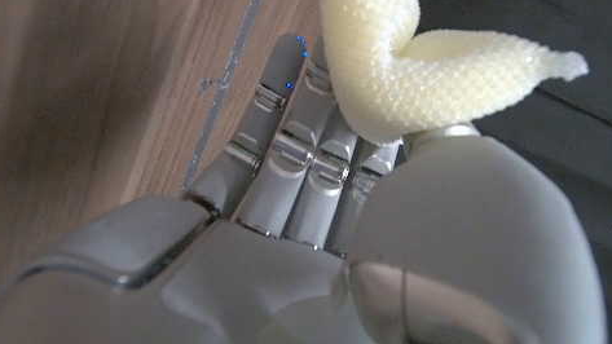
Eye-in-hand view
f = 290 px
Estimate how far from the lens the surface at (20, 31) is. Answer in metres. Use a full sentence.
Looking through the camera, the surface at (20, 31) is about 0.126 m away.

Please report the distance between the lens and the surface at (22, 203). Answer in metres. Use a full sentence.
Looking through the camera, the surface at (22, 203) is about 0.163 m away.

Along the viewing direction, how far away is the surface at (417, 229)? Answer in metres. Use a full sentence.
Looking through the camera, the surface at (417, 229) is about 0.057 m away.

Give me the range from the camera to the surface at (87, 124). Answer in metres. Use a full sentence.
Seen from the camera, the surface at (87, 124) lies at a depth of 0.175 m.

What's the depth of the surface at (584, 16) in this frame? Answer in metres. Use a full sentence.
The image puts the surface at (584, 16) at a depth of 0.401 m.

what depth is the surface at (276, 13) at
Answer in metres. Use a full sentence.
The range from the camera to the surface at (276, 13) is 0.316 m.

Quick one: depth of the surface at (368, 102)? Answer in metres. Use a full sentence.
From where the picture was taken, the surface at (368, 102) is about 0.073 m away.

